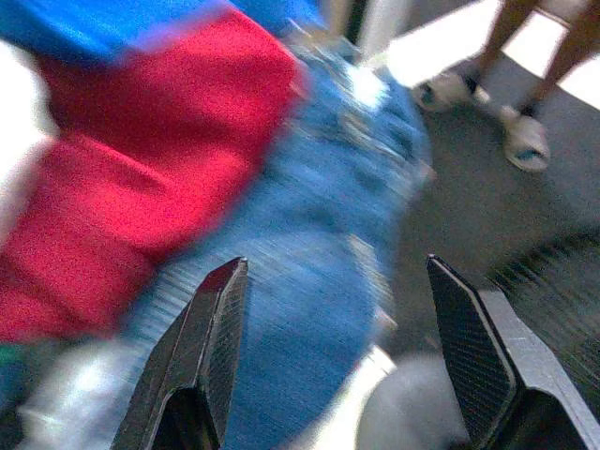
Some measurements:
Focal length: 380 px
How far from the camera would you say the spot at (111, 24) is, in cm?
10.3
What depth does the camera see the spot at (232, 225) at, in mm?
139
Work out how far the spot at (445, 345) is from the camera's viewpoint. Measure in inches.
3.9
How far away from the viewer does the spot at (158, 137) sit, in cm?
12.1
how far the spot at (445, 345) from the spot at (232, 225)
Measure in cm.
8.2
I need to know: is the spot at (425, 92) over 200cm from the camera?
no
